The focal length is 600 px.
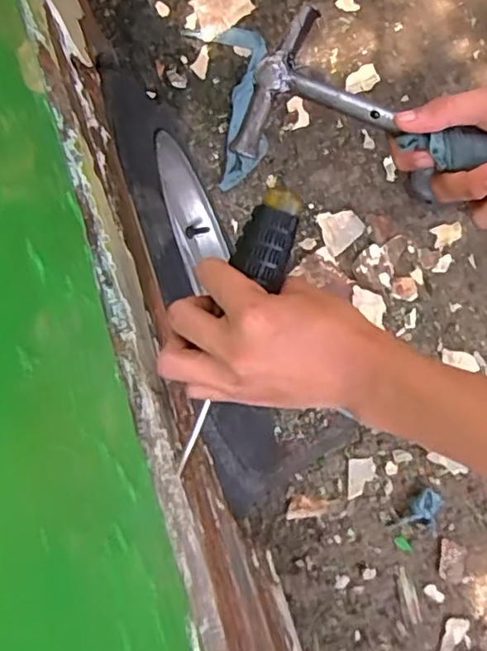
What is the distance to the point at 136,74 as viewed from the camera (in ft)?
3.328

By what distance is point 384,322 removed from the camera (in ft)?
3.283

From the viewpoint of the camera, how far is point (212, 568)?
1.408ft

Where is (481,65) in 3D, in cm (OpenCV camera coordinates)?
(41.6, -44.8, 92.8)

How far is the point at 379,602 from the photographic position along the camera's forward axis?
1.008 metres

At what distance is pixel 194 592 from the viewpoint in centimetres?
40.2

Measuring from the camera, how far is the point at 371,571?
1.010 metres

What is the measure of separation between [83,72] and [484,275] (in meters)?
0.720

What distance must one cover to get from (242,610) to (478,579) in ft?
2.081

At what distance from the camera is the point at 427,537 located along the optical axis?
99.9 centimetres

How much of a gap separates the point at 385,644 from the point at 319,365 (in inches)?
30.59

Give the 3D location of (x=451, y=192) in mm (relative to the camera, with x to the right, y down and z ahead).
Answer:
(125, -79, 341)

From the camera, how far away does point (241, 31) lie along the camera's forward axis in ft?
3.237

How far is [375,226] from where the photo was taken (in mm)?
986

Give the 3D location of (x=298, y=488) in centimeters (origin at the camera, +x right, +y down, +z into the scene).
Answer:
(9.8, 22.7, 103.3)
